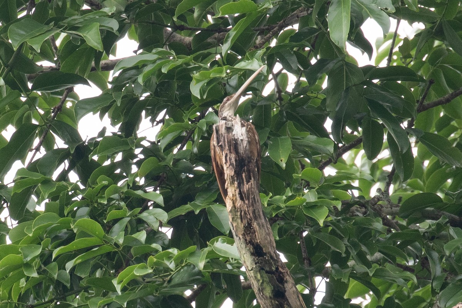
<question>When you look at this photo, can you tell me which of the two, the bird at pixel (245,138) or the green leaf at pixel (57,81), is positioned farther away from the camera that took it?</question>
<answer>The green leaf</answer>
